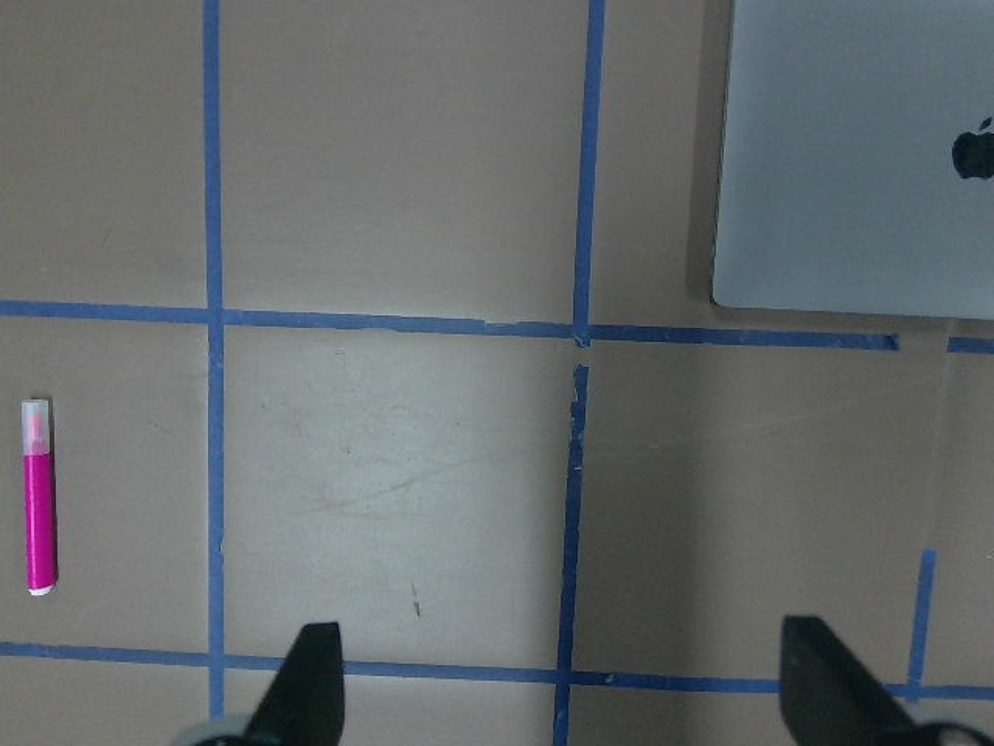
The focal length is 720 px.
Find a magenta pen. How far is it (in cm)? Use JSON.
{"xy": [39, 501], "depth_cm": 48.1}
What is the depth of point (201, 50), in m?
0.45
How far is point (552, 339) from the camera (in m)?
0.47
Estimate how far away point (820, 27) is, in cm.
43.7
